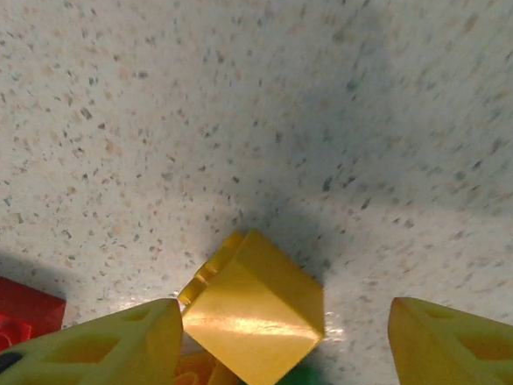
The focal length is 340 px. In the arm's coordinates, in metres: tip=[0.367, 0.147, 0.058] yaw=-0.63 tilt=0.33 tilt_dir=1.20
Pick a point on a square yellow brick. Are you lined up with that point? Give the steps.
Square yellow brick: pixel (254, 311)
Spot straight below the gripper: (289, 286)
Error right in the picture ≈ -0.011 m
Error up in the picture ≈ -0.005 m
Picture right, in the arm's axes = (cos(yaw), sin(yaw)) = (cos(-0.63), sin(-0.63)) = (0.808, -0.589)
Picture up, in the arm's axes = (-sin(yaw), cos(yaw)) = (0.589, 0.808)
Move = error right · picture right + error up · picture up = -0.011 · (0.808, -0.589) + (-0.005) · (0.589, 0.808) = (-0.012, 0.002) m
Goal = tip + move = (0.367, 0.147) + (-0.012, 0.002) = (0.355, 0.149) m
Length of the move = √((-0.012)² + 0.002²) = 0.012 m
Lined up (within 0.02 m)? 0.012 < 0.02, so yes
